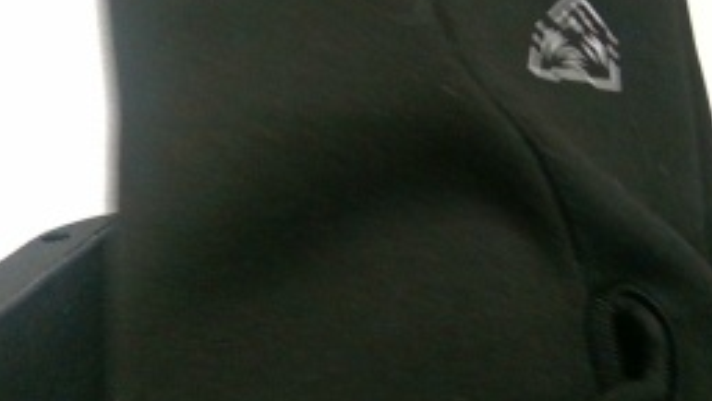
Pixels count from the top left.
| camera range to point (92, 23) | 12.1 centimetres |
| point (15, 239) z distance from camera | 10.4 centimetres |
| dist point (76, 142) to point (42, 170) | 0.7 centimetres |
| depth to point (76, 142) | 11.1 centimetres |
| estimated depth of point (6, 161) | 11.0 centimetres |
| point (42, 170) z-depth | 10.9 centimetres |
